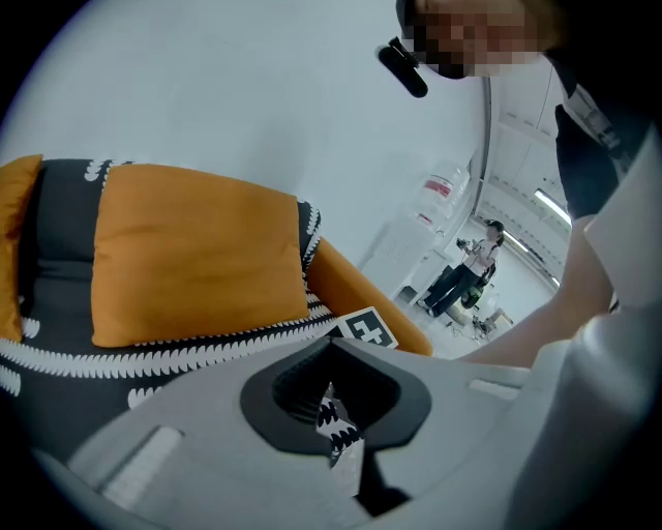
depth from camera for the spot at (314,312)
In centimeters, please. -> around 51.7 cm
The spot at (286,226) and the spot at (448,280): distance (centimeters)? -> around 248.3 cm
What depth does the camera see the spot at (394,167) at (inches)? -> around 33.5 in
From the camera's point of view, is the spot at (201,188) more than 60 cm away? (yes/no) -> no
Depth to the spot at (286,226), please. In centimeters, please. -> around 45.5 cm
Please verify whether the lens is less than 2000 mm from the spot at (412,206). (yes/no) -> yes
